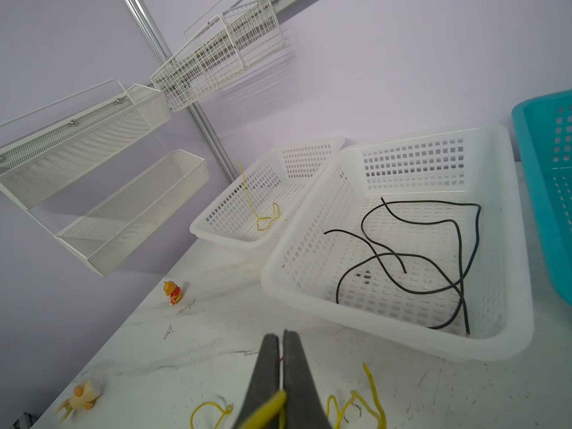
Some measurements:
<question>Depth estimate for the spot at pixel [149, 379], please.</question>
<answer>About 413 mm from the camera.</answer>
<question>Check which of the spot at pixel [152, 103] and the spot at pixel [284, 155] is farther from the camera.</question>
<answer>The spot at pixel [284, 155] is the more distant one.</answer>
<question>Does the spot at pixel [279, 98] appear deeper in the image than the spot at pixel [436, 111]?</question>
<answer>Yes.</answer>
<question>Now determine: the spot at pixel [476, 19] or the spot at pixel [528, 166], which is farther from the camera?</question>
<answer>The spot at pixel [476, 19] is farther.</answer>
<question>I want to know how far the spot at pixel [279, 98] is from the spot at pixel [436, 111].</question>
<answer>Best guess: 349 mm.</answer>
